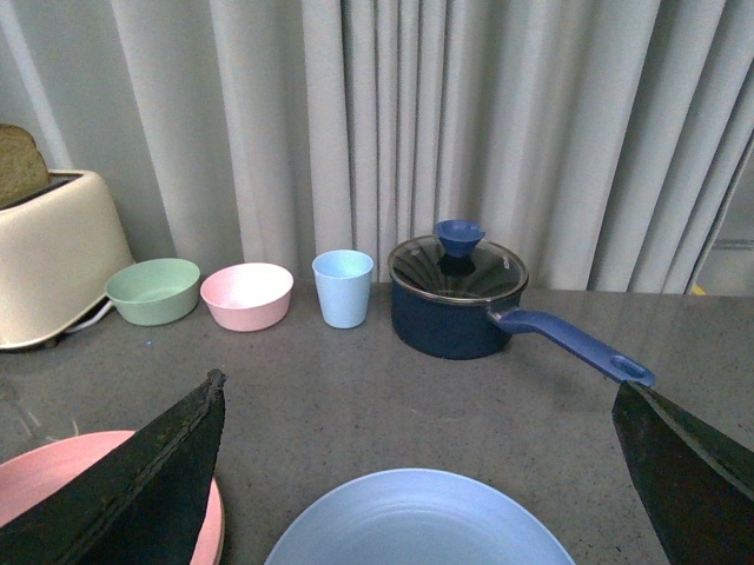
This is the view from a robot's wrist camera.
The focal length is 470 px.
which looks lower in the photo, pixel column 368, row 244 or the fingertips The fingertips.
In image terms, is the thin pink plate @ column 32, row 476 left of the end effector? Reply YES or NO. YES.
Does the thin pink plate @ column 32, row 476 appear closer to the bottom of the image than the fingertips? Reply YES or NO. YES.
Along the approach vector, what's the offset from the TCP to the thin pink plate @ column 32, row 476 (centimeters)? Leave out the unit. 17.2
